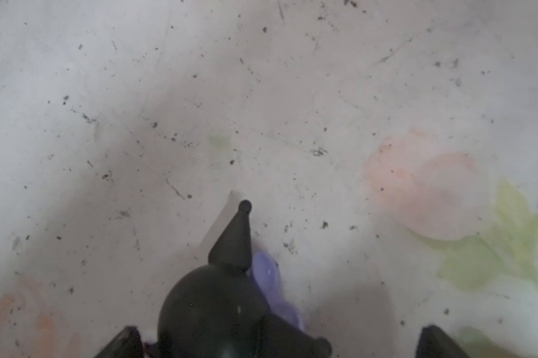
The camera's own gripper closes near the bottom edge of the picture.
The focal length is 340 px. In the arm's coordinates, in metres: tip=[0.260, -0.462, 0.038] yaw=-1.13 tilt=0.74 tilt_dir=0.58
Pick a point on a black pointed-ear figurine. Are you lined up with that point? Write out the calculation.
Black pointed-ear figurine: pixel (230, 352)
Spot straight below the gripper: (280, 351)
Offset right in the image ≈ -0.011 m
Offset up in the image ≈ 0.002 m
Image right, in the arm's axes = (cos(yaw), sin(yaw)) = (cos(-1.13), sin(-1.13)) = (0.427, -0.904)
Image up, in the arm's axes = (-sin(yaw), cos(yaw)) = (0.904, 0.427)
Move = offset right * image right + offset up * image up = -0.011 * (0.427, -0.904) + 0.002 * (0.904, 0.427) = (-0.003, 0.011) m
Target = tip + move = (0.260, -0.462) + (-0.003, 0.011) = (0.257, -0.451) m
Distance to move = sqrt((-0.003)^2 + 0.011^2) = 0.011 m
Lined up (within 0.02 m)? 0.011 < 0.02, so yes
